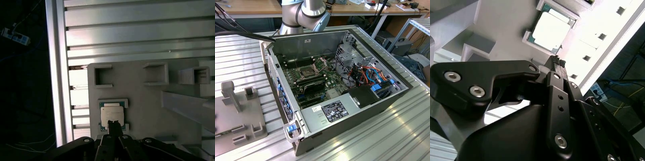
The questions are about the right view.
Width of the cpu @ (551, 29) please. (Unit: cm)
It measures about 4.3 centimeters.
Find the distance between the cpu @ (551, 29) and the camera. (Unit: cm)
The depth is 21.2 centimeters.
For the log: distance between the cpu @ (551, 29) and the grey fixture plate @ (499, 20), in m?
0.073 meters
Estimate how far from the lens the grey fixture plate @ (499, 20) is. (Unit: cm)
21.9 centimeters from the camera.
